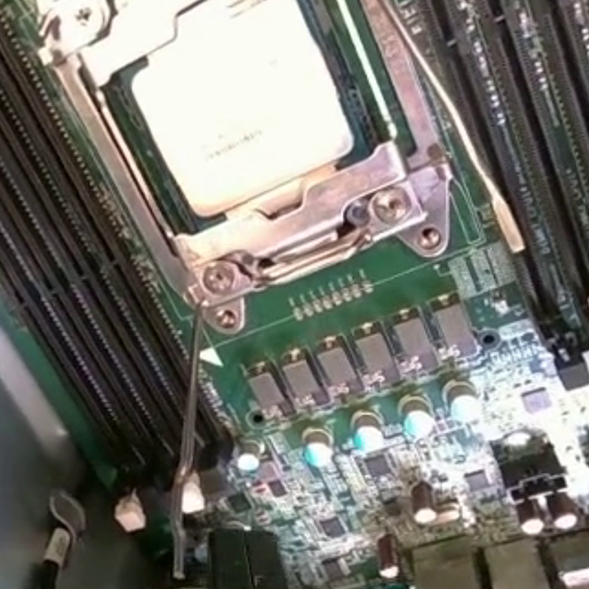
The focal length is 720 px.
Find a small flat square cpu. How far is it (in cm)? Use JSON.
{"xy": [246, 103], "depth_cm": 16.6}
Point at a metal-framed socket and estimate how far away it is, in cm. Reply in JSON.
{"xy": [235, 254], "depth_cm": 18.6}
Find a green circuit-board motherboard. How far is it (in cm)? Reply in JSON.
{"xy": [481, 323], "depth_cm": 18.6}
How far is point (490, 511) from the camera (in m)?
0.209
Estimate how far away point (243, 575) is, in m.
0.129
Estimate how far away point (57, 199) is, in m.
0.192
